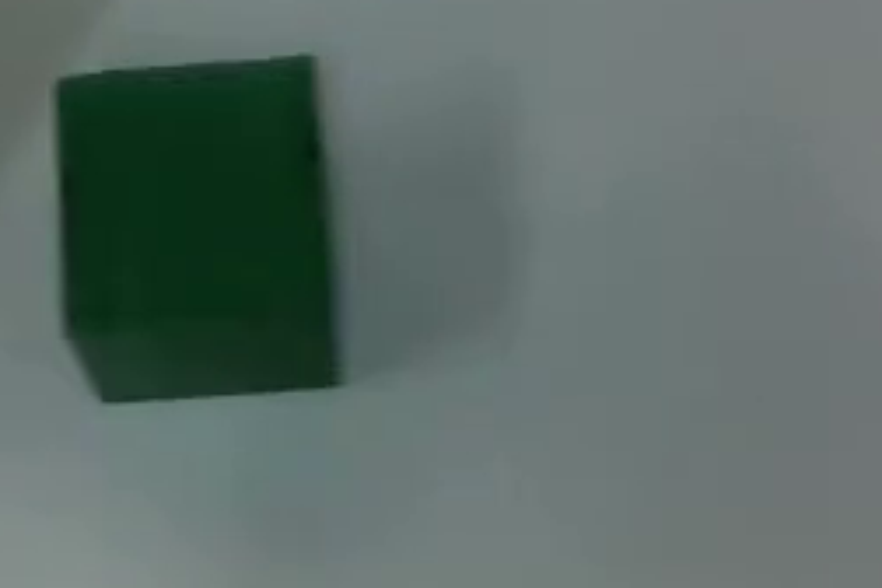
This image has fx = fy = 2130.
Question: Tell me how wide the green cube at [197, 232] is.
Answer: 49mm

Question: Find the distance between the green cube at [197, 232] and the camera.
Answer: 383mm

